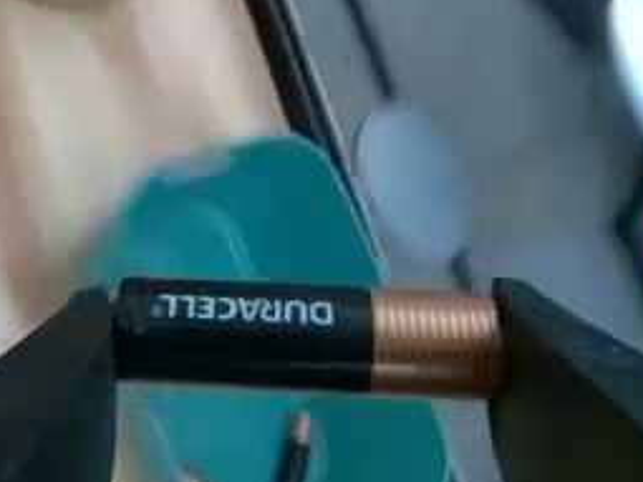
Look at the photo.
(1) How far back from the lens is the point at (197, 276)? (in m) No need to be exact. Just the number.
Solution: 0.47
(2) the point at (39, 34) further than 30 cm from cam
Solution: Yes.
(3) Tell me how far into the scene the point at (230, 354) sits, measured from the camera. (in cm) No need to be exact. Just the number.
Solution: 10
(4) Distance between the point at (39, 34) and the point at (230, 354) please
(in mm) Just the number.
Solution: 386
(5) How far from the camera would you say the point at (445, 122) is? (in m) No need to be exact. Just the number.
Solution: 2.55
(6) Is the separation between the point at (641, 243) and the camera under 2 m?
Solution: No.
